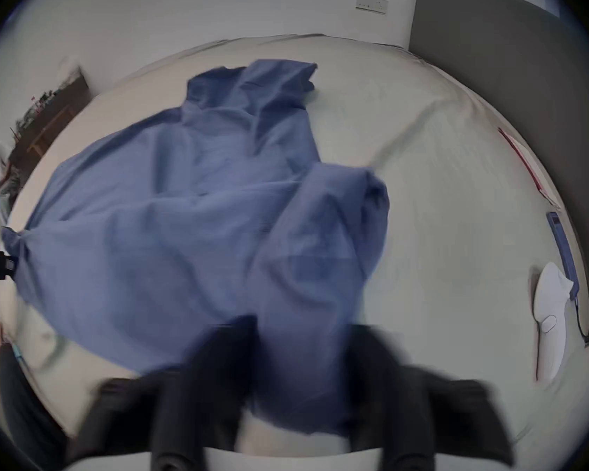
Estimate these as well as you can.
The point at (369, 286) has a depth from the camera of 5.2 in.
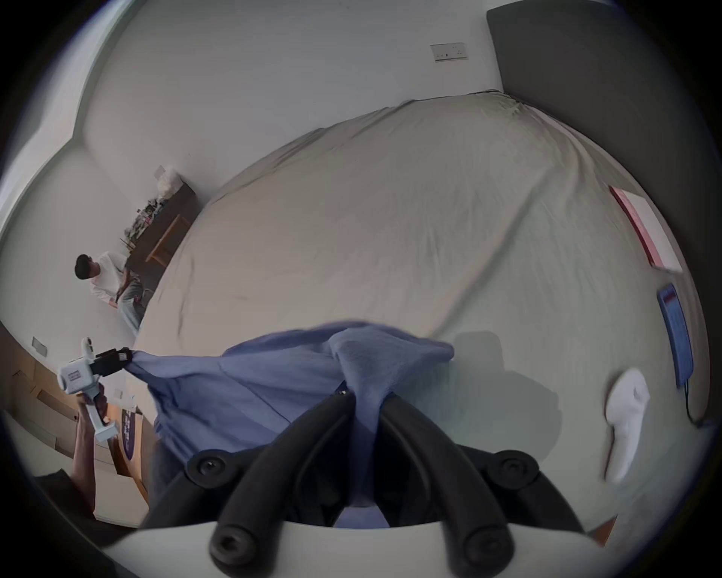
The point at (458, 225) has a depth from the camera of 11.6 in.
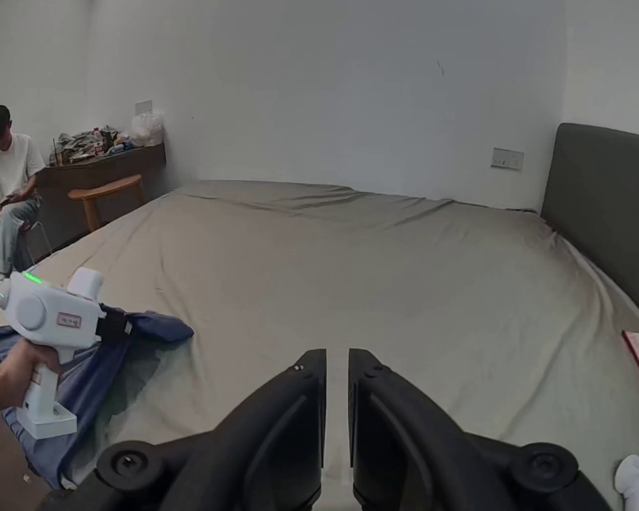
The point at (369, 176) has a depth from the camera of 52.7 in.
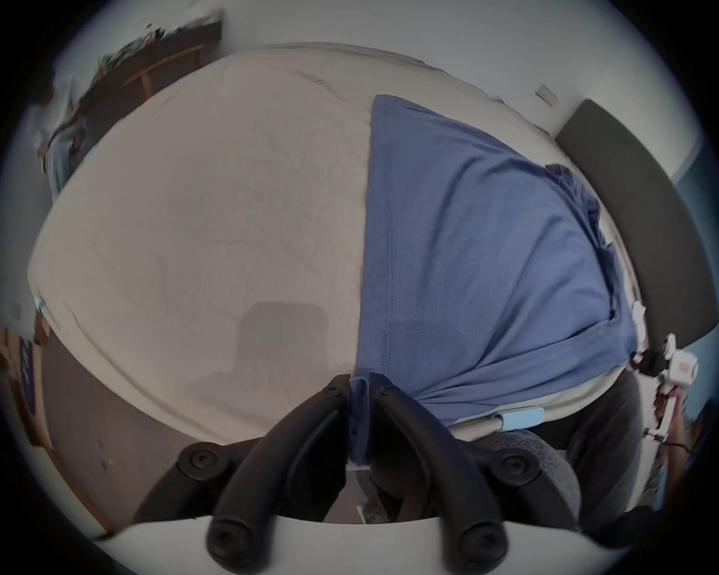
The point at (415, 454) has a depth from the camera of 2.2 in.
